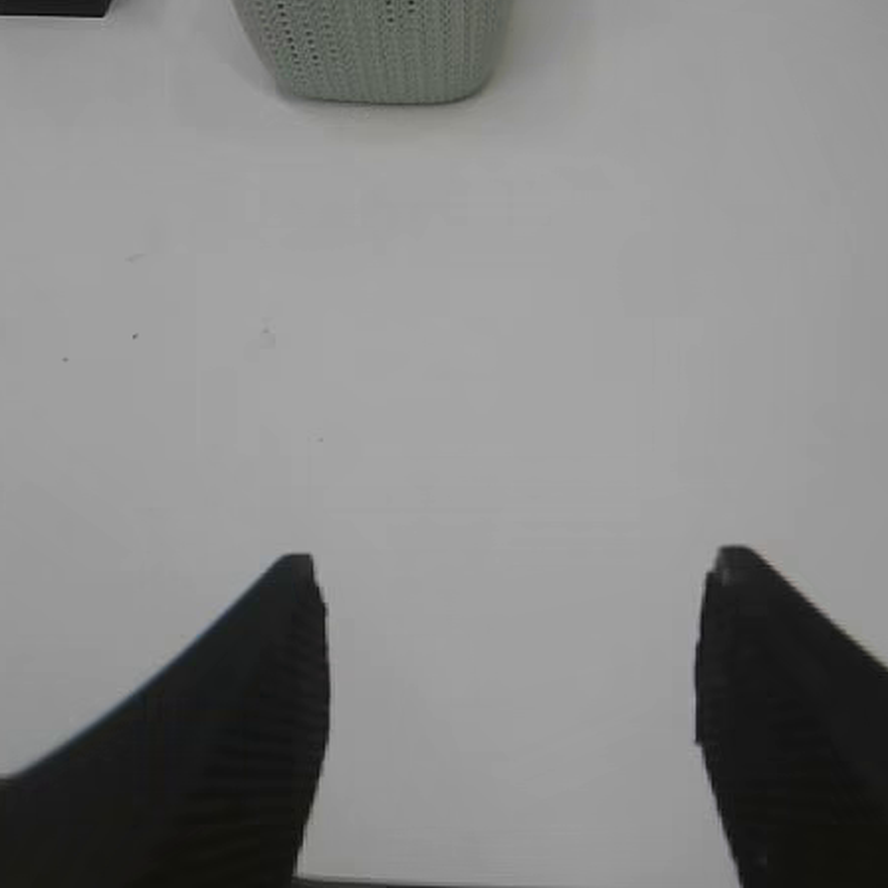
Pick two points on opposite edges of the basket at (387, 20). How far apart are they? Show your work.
True span: about 13.6 cm
Edge pixels: (240, 20), (508, 20)
Apparent span = 508 - 240 = 268 px
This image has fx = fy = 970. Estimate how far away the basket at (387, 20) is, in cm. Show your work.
Distance from the camera = focal length * true span / apparent span = 970 * 13.6 / 268 = 49.2 cm
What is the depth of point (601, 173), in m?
0.502
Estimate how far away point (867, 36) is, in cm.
57.2
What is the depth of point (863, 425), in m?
0.406
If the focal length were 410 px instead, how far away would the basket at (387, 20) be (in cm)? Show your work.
Distance from the camera = focal length * true span / apparent span = 410 * 13.6 / 268 = 20.8 cm
